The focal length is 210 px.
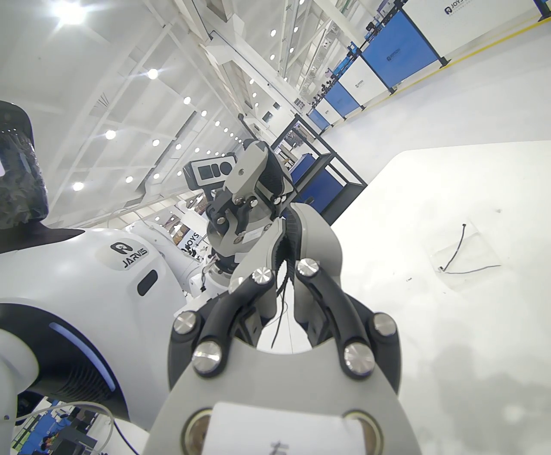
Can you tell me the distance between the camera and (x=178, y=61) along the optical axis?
4.007 metres

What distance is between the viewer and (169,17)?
3.179 m

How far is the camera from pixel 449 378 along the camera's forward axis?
269mm

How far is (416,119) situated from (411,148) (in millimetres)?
620

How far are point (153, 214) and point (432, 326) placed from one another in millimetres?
6837

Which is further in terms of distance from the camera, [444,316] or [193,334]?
[444,316]

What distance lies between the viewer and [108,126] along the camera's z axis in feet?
12.021

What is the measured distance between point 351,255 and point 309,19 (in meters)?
6.837

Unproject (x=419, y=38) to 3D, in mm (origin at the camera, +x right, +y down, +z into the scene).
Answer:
(1955, -2562, 2770)

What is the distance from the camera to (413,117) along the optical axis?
2.525 m

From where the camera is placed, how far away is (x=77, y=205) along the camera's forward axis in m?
4.185

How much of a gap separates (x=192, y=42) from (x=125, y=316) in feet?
17.866

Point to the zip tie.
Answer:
[280, 318]

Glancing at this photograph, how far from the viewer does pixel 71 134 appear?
296.0cm

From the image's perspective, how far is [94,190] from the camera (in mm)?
4371

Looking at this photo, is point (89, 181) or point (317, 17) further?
point (317, 17)

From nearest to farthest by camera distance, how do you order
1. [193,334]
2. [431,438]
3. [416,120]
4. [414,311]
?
[193,334] → [431,438] → [414,311] → [416,120]

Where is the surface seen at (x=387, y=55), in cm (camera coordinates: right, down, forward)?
(169.7, -263.0, 322.4)
